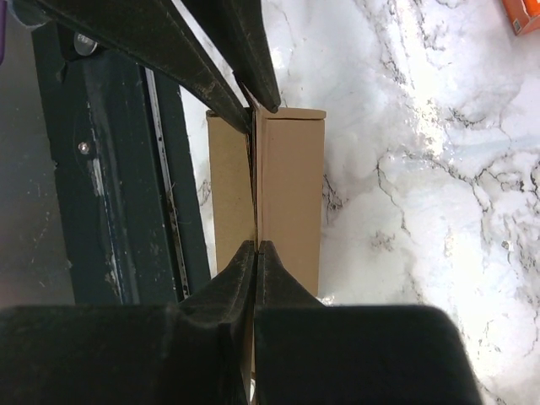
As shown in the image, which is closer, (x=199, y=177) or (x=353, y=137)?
(x=353, y=137)

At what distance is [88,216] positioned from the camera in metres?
0.32

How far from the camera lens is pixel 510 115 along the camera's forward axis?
0.659ft

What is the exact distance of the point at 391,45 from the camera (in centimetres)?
22.3

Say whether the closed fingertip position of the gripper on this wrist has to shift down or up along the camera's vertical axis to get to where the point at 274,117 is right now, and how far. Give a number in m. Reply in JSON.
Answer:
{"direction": "up", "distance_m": 0.058}

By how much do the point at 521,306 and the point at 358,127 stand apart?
0.15m

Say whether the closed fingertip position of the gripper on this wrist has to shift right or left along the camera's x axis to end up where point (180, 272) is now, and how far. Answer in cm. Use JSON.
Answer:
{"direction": "left", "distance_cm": 7.7}

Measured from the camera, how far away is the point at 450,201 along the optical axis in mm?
214

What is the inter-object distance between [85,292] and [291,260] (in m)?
0.26

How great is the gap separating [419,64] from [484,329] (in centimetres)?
17.7

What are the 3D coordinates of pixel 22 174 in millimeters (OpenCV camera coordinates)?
(-271, -32, 354)

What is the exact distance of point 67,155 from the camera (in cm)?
32.9

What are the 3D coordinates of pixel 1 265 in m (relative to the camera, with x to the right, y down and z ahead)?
(-0.307, 0.069, 0.371)

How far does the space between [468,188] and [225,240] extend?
16.0 cm

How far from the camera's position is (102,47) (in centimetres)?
30.9

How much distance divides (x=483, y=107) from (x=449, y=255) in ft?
0.32

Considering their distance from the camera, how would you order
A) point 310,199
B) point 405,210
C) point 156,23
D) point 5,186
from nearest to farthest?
point 156,23, point 310,199, point 405,210, point 5,186

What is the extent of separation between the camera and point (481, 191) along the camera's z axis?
20.8 cm

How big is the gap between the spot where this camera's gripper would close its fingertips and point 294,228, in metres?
0.03

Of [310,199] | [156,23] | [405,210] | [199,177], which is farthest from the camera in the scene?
[199,177]

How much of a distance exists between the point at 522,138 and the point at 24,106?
17.65 inches

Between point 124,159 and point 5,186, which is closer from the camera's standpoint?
point 124,159

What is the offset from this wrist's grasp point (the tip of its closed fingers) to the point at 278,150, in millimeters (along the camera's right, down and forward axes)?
(9, -44, 1)

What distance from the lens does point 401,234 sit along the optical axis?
226 millimetres

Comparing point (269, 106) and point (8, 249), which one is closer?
point (269, 106)

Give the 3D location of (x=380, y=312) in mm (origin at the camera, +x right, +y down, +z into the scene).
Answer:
(11, 11, 34)

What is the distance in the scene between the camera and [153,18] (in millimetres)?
70
